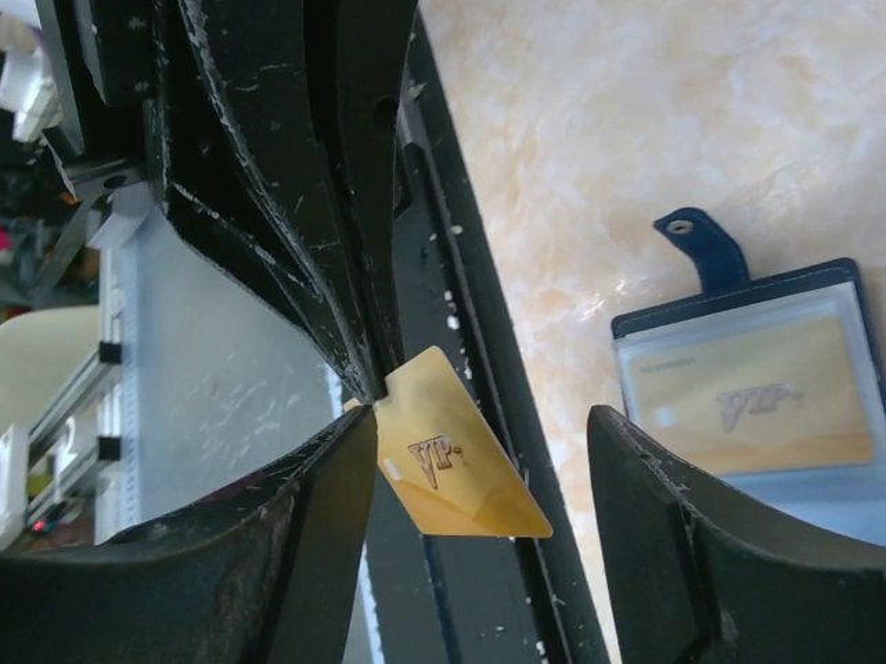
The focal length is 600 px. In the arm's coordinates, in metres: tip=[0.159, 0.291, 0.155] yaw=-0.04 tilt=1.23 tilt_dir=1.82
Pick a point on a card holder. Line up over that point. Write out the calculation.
Card holder: at (752, 376)
Going straight down, the gripper lands at: (481, 418)
Offset right in the image ≈ 0.031 m
Offset up in the image ≈ 0.025 m
Image right, in the arm's axes = (cos(yaw), sin(yaw)) = (cos(-0.04), sin(-0.04)) = (0.999, -0.040)
Image up, in the arm's axes = (-sin(yaw), cos(yaw)) = (0.040, 0.999)
Move = offset right · image right + offset up · image up = 0.031 · (0.999, -0.040) + 0.025 · (0.040, 0.999) = (0.032, 0.024) m
Goal = tip + move = (0.159, 0.291) + (0.032, 0.024) = (0.191, 0.315) m
Length of the move = √(0.032² + 0.024²) = 0.040 m
Lined up before the move (within 0.02 m)? 0.040 ≥ 0.02, so no
